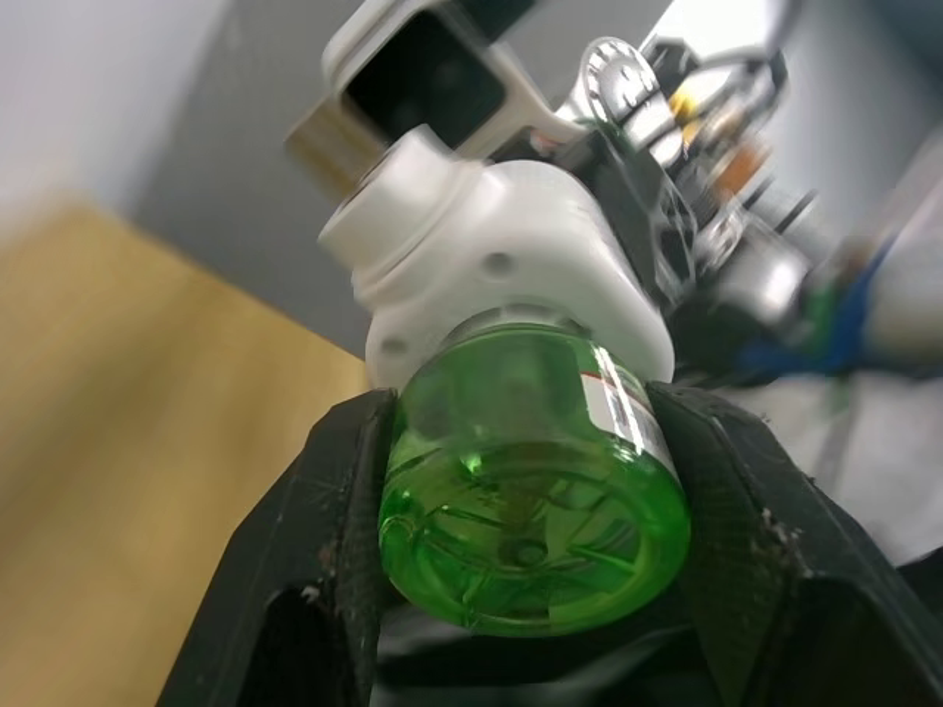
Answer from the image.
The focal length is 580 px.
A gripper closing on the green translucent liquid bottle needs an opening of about 38 millimetres.
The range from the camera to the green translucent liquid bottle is 76 millimetres.
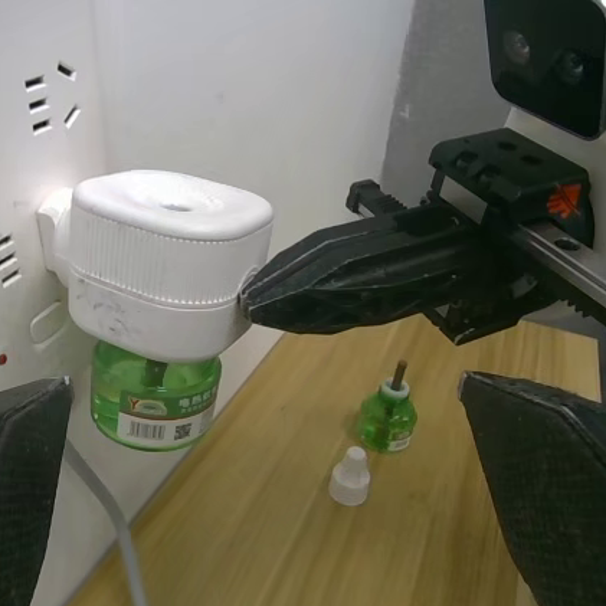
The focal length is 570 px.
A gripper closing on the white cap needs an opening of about 25 millimetres.
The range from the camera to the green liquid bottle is 174 millimetres.
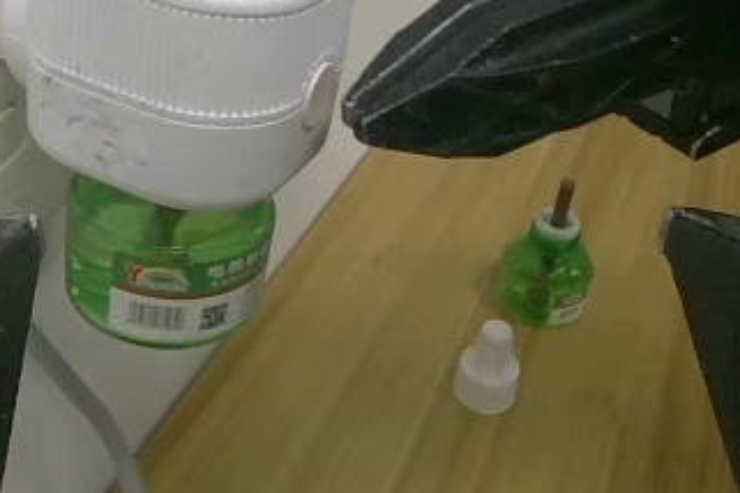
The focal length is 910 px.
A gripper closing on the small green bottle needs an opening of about 39 millimetres.
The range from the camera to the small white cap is 371 millimetres.
